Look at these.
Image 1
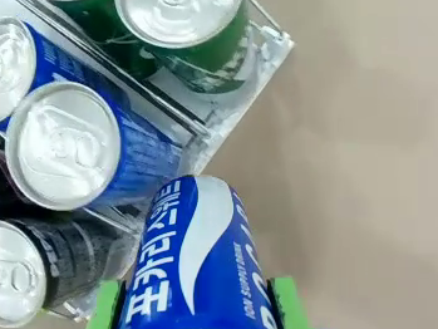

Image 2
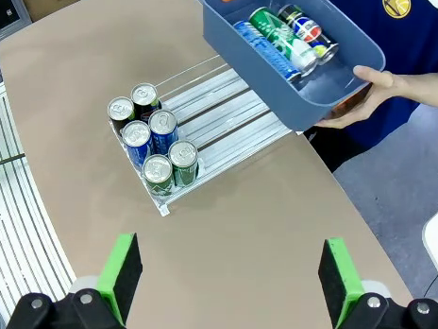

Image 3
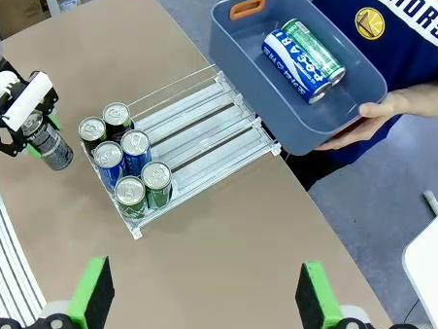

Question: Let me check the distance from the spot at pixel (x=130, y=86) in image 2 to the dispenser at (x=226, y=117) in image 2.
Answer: 245mm

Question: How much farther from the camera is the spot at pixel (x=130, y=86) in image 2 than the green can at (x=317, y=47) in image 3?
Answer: 211mm

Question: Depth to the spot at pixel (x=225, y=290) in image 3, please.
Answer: 658mm

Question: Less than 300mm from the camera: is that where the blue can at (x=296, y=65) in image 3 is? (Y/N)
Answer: N

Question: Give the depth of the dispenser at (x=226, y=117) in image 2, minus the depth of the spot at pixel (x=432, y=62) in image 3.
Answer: 239mm

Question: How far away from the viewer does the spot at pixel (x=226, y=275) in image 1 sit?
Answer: 125mm

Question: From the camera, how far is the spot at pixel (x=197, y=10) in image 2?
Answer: 894mm

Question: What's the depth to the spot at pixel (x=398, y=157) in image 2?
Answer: 1813mm

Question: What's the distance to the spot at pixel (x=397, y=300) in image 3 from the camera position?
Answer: 1637mm

